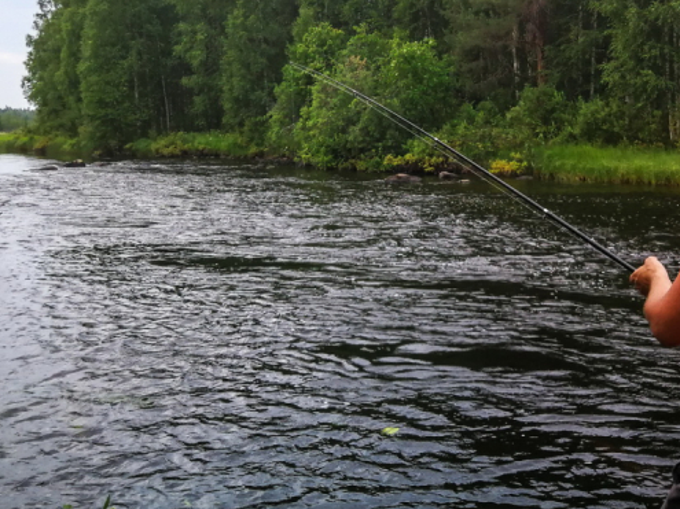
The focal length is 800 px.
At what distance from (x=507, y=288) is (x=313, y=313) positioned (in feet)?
10.8

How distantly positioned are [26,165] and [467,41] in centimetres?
2893

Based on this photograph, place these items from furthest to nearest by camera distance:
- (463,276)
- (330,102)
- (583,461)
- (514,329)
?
(330,102)
(463,276)
(514,329)
(583,461)

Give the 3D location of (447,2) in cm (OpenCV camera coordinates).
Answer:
(645, -1529, 4687)

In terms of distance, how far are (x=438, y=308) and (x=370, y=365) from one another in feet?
9.21

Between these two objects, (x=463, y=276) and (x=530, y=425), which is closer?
(x=530, y=425)

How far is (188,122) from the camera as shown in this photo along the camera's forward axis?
7434 centimetres

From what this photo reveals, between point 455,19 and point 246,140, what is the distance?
69.8ft

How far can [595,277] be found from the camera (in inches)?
521

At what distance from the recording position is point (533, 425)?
22.8 ft

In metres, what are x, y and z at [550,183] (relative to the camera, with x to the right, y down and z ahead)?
(8.28, -2.80, 30.66)

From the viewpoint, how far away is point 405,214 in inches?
867

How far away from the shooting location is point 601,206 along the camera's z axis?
22166mm

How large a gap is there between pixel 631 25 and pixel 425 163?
448 inches

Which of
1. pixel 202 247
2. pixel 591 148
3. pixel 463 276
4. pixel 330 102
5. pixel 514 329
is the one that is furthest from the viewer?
pixel 330 102

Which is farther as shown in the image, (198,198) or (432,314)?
(198,198)

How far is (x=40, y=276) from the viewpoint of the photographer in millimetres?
14480

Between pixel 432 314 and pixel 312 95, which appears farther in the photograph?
pixel 312 95

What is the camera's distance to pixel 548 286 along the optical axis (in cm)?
1271

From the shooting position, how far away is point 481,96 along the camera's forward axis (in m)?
47.3

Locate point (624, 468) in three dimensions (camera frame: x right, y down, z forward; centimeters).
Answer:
(217, 163, 601)

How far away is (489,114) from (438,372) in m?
36.4

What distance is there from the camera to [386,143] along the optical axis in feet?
135
